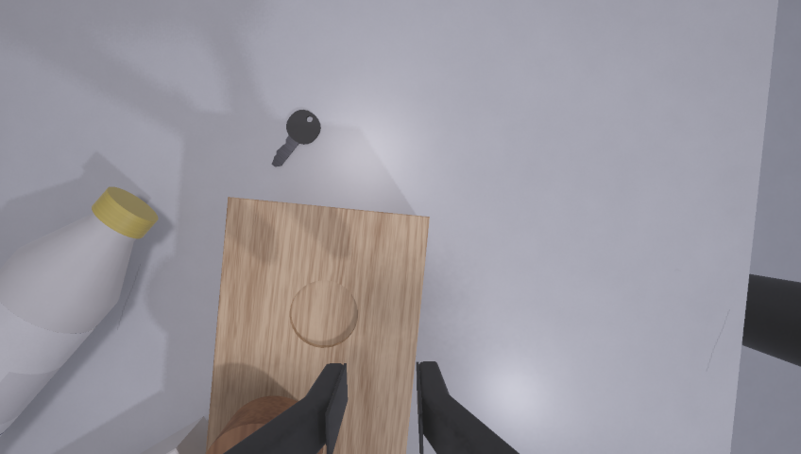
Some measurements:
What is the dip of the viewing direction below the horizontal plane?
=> 87°
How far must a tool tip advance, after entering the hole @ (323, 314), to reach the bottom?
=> 4 millimetres
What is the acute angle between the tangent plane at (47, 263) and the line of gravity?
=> 66°
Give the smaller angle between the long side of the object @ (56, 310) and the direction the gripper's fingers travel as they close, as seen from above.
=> 47°
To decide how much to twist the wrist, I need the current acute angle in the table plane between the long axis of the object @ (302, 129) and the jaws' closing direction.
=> 50°
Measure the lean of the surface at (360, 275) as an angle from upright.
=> 90°
